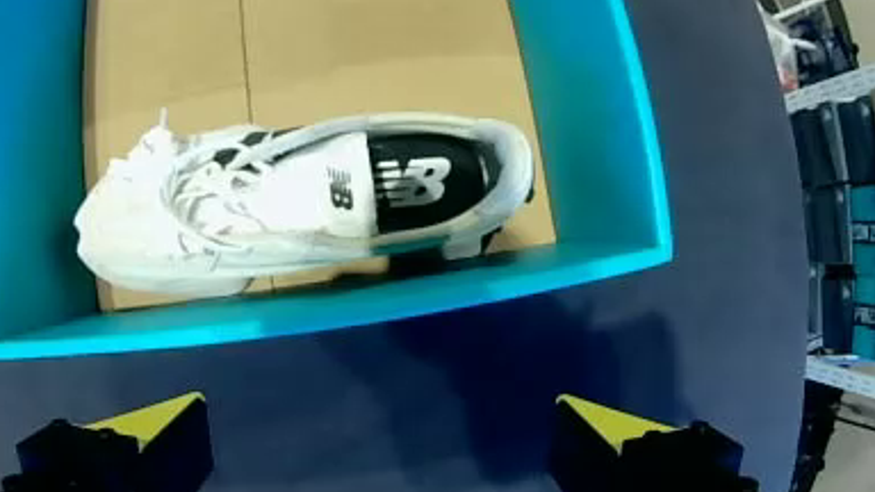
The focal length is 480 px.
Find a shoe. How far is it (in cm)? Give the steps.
Position in the image: (217, 210)
Edge pixels: (301, 128), (305, 267)
Size in the image = √((305 - 301)² + (267 - 128)²) = 139 px
Physical size ≈ 7.1 cm
Distance = focal length × physical size / size in the image = 480 × 7.1 / 139 = 24.5 cm
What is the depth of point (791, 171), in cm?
36.4
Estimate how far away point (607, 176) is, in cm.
25.4
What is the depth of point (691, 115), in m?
0.358
